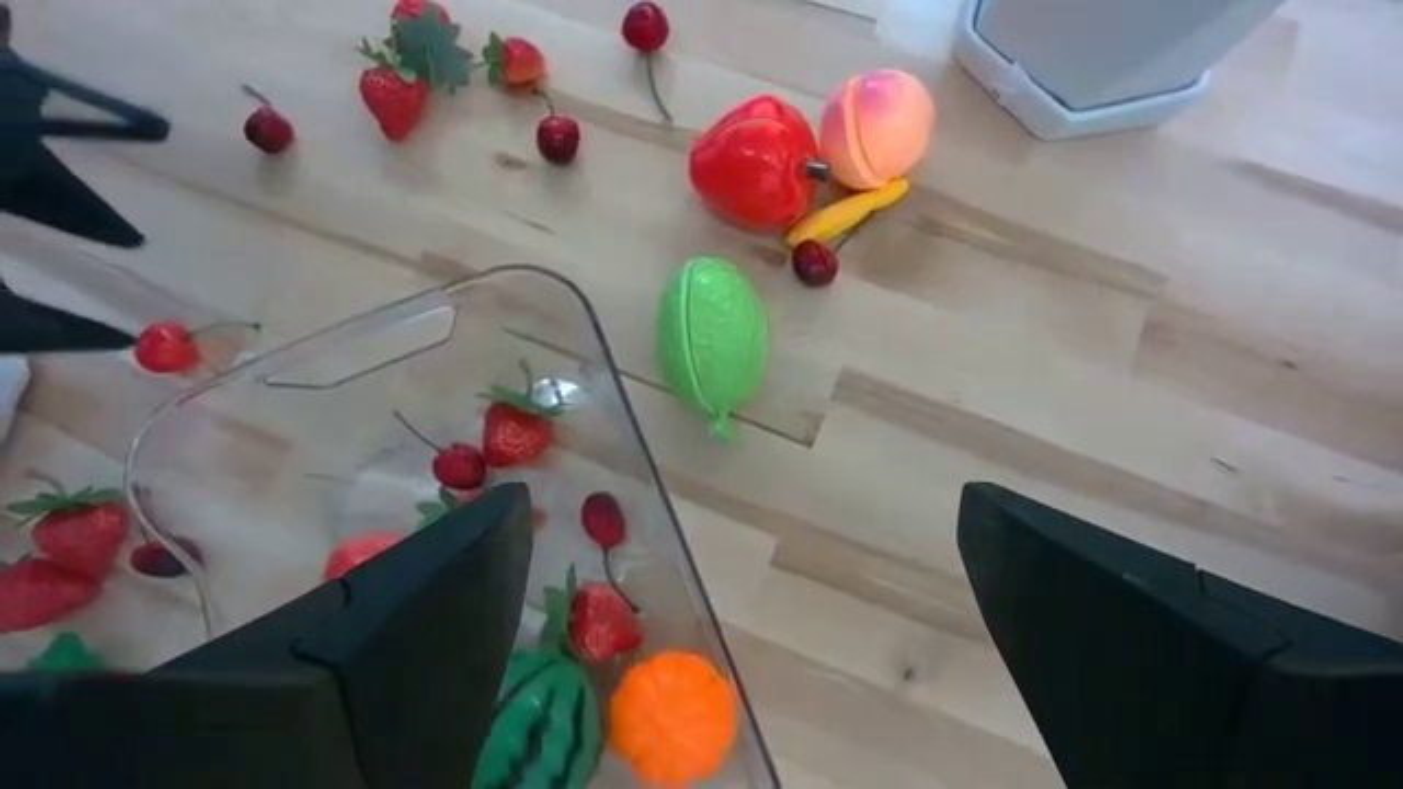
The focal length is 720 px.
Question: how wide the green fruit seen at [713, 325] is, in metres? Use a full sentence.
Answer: To grasp the green fruit seen at [713, 325], the gripper must open about 0.047 m.

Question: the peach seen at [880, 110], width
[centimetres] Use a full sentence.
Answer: Width-wise, the peach seen at [880, 110] comes in at 5.7 cm.

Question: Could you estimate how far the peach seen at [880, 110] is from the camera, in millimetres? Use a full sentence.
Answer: Along the camera's viewing axis, the peach seen at [880, 110] is 329 mm out.

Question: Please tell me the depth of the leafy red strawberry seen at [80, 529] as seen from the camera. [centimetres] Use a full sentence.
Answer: Along the camera's viewing axis, the leafy red strawberry seen at [80, 529] is 32.5 cm out.

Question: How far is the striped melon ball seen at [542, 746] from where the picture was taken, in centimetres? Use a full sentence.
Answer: Relative to the camera, the striped melon ball seen at [542, 746] sits at a depth of 25.9 cm.

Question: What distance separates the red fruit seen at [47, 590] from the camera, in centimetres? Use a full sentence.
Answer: In camera coordinates, the red fruit seen at [47, 590] has a depth of 32.3 cm.

